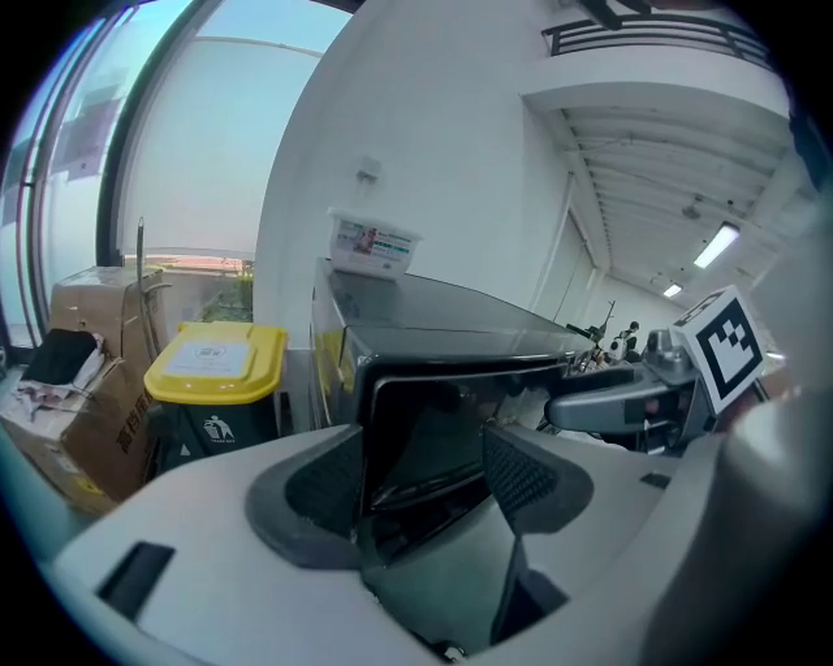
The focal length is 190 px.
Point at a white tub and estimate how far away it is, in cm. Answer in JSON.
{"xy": [372, 245], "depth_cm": 29.5}
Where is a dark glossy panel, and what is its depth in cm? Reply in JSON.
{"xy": [435, 416], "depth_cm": 10.0}
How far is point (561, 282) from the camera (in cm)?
268.1
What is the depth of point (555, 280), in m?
2.466
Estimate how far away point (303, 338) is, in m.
0.811
